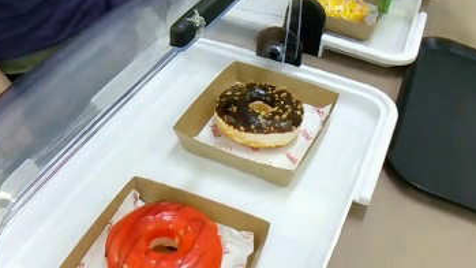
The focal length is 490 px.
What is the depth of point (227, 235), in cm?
41.7
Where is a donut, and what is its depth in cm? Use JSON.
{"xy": [162, 250], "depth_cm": 38.5}
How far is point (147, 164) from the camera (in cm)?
48.7
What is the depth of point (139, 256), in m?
0.37
